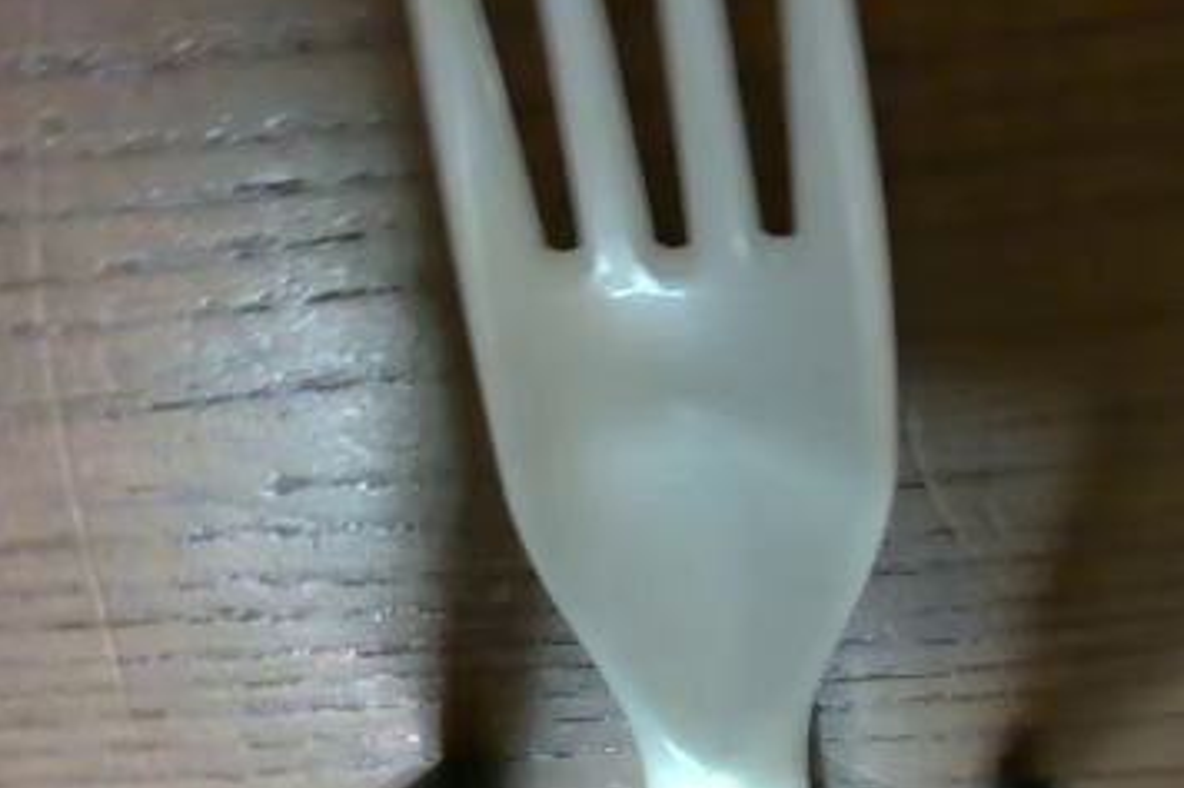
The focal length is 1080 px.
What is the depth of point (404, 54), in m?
0.06
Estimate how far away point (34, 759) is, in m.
0.10
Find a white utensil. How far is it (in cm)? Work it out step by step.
Location: (683, 387)
Edge pixels: (502, 471), (893, 410)
Size in pixels = sqrt((893 - 502)^2 + (471 - 410)^2) = 396 px
Actual size: about 2.6 cm
Distance from the camera = focal length * actual size / size in pixels = 1080 * 2.6 / 396 = 7.1 cm
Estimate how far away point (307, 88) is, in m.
0.06
